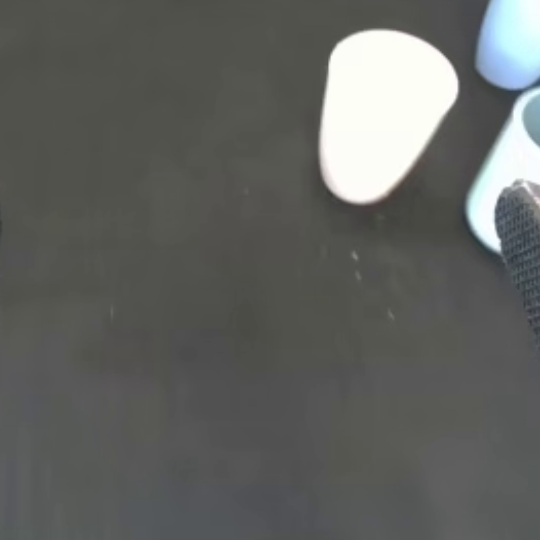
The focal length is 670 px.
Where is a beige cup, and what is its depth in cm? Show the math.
Location: (384, 113)
Opposite edges: (326, 183), (418, 36)
Span in pixels = sqrt((418 - 326)^2 + (183 - 36)^2) = 173 px
True span: about 11.2 cm
Depth = focal length * true span / span in pixels = 670 * 11.2 / 173 = 43.4 cm
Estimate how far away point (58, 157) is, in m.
0.496
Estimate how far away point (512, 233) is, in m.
0.121
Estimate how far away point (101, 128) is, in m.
0.514
